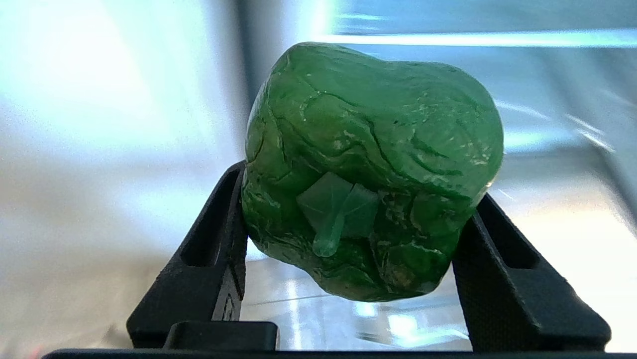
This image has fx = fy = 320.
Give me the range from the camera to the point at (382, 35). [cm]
32.3 cm.
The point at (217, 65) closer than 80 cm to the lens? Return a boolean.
true
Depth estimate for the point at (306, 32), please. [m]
I'd estimate 0.299 m.
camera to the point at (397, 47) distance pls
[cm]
The point at (397, 47) sits about 33.9 cm away.
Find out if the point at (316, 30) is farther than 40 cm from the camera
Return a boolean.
false
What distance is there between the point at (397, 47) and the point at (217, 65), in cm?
It's about 18.8 cm.
